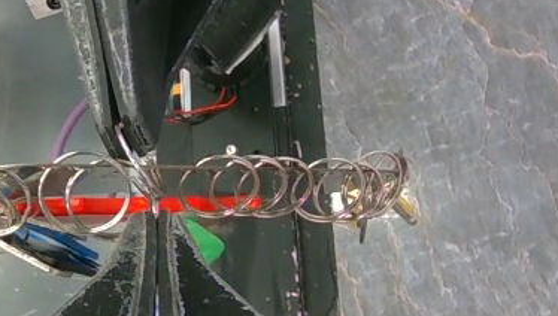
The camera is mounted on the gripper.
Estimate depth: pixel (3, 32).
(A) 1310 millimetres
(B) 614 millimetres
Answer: (B)
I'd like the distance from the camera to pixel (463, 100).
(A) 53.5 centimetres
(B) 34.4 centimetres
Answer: (A)
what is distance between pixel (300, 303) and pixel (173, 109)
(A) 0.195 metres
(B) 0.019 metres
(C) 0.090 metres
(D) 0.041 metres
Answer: (A)
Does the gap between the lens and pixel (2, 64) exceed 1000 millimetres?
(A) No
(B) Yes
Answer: (A)
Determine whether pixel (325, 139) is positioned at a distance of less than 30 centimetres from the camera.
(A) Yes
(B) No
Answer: (B)
